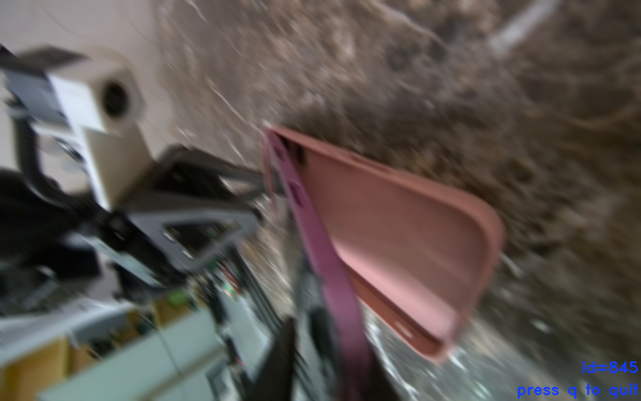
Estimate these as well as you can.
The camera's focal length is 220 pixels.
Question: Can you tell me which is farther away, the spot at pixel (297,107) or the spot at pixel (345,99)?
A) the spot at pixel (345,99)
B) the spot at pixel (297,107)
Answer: B

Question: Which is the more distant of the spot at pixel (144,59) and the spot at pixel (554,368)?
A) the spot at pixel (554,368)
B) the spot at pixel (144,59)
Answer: B

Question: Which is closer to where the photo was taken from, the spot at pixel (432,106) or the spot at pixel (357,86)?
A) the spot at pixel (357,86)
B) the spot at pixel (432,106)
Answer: B

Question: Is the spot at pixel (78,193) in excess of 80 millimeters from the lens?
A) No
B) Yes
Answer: B

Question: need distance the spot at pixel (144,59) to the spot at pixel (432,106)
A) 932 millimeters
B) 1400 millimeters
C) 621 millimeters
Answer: C

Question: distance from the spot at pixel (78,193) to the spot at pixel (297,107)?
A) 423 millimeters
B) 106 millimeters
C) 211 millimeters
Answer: C

